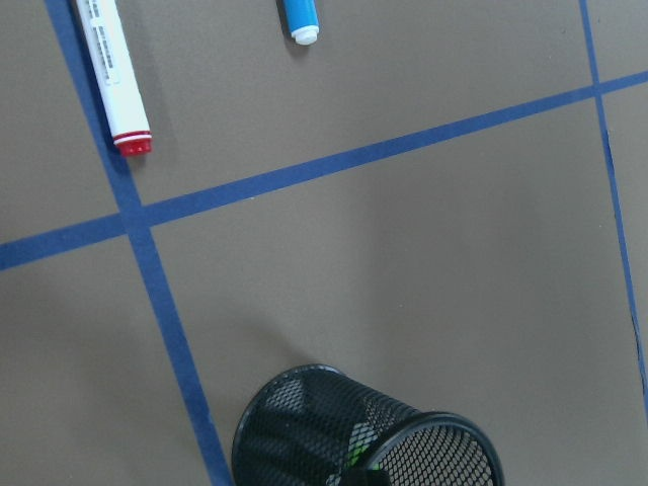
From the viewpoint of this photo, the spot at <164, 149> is 21.7 cm away.
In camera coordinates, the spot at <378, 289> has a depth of 28.1 cm.
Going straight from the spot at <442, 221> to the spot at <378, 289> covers 6.8 cm.
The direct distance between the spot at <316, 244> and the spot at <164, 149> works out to 9.3 cm.
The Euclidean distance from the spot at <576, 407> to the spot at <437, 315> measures 18.3 cm.
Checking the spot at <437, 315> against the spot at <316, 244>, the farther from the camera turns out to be the spot at <437, 315>.
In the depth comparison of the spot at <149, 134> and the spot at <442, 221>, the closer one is the spot at <149, 134>.
